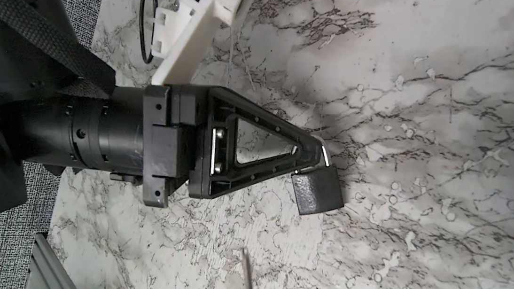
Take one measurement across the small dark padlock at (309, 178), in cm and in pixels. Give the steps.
Actual size ≈ 3.1 cm
Opposite edges: (292, 182), (337, 172)
Size in the image = sqrt((337 - 292)^2 + (182 - 172)^2) = 46 px
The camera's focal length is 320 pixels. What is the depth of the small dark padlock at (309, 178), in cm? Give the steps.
Depth = focal length * actual size / size in the image = 320 * 3.1 / 46 = 21.6 cm
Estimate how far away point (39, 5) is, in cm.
16.0
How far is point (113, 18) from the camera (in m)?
0.528
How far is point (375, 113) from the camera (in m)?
0.214
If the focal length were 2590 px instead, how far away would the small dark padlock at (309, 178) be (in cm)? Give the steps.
Depth = focal length * actual size / size in the image = 2590 * 3.1 / 46 = 174.5 cm
